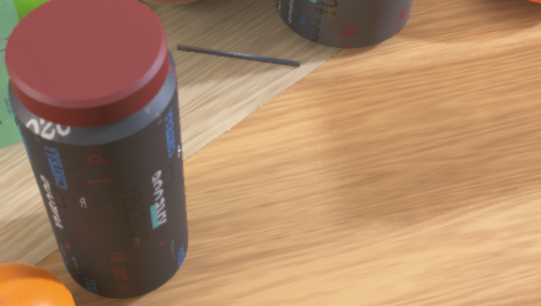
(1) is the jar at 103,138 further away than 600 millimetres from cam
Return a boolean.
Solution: False
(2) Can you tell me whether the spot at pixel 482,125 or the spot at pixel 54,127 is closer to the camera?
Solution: The spot at pixel 54,127.
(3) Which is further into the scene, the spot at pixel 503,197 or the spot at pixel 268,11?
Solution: The spot at pixel 268,11.
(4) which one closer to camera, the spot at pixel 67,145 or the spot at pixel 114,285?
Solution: The spot at pixel 67,145.
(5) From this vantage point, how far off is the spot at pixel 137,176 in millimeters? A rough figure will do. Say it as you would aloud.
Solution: Three hundred eight millimetres.
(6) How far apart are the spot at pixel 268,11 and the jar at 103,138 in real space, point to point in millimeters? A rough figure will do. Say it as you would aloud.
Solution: Two hundred fifty-nine millimetres.
